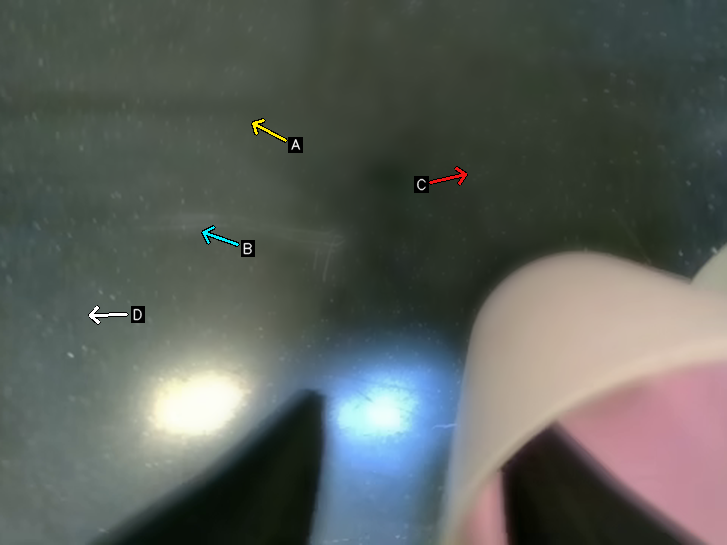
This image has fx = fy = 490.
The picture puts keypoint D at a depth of 152 mm.
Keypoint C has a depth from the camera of 154 mm.
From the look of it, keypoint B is 152 mm from the camera.
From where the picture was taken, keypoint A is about 150 mm away.
